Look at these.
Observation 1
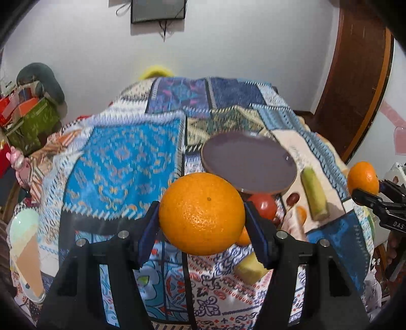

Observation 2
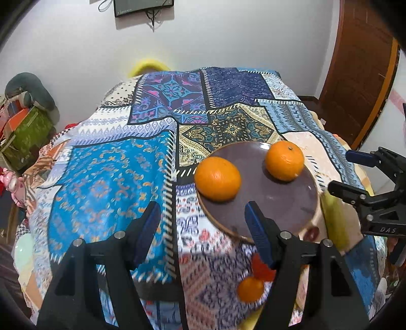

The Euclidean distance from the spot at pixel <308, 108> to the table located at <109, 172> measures 212 cm.
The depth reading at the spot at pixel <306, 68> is 127 cm.
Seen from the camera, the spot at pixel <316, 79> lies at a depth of 145 cm.
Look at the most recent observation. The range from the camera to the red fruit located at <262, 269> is 13 cm.
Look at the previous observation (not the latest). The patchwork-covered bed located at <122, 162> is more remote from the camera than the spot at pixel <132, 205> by 5 cm.
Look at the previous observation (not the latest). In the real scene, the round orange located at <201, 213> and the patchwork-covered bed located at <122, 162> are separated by 22 cm, point to point.
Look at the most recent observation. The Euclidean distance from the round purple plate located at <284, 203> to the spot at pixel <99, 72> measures 132 cm.
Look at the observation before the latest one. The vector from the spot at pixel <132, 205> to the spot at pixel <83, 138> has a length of 26 cm.
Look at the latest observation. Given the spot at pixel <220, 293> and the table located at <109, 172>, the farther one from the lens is the table located at <109, 172>.
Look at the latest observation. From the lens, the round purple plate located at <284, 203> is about 21 cm away.
